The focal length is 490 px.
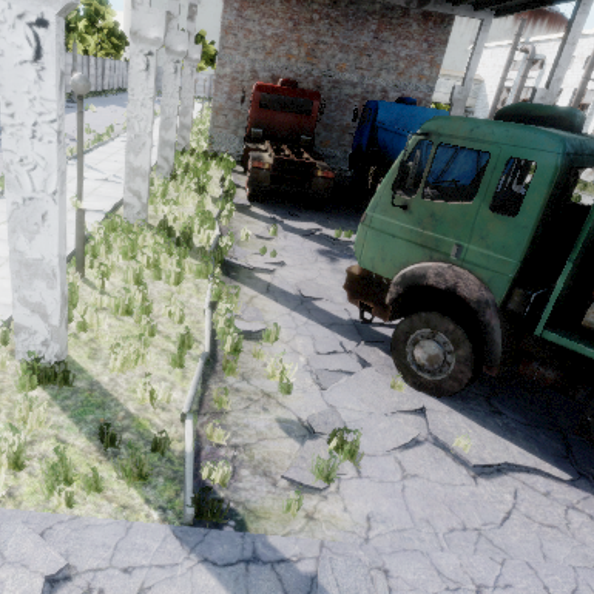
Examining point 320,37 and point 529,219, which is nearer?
point 529,219

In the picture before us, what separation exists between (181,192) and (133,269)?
21.8 feet

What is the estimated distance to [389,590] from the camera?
4.24m

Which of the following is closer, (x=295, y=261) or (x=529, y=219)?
(x=529, y=219)

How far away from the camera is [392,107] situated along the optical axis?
20538 millimetres

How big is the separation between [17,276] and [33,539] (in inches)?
127

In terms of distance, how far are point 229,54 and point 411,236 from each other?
2022cm

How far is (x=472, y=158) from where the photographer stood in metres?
15.9

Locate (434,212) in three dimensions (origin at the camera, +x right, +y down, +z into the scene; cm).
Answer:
(175, -110, 687)

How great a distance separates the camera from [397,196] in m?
7.20

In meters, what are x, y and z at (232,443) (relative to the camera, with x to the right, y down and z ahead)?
(-0.77, 1.69, 5.57)

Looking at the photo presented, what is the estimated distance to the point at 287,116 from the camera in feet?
70.3

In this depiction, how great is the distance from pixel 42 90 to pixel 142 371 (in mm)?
3583

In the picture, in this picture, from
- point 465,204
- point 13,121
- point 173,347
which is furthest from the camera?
point 173,347

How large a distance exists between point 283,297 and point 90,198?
7.76 m

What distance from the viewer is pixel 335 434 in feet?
19.1

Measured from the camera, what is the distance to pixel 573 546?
209 inches

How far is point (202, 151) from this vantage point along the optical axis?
2397 centimetres

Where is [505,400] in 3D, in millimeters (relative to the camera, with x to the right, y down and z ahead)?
(3042, 1563, 7782)

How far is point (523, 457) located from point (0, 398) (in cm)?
640

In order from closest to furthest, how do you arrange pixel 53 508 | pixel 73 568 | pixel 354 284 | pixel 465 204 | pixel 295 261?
pixel 73 568
pixel 53 508
pixel 465 204
pixel 354 284
pixel 295 261

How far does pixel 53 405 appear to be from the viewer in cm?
548
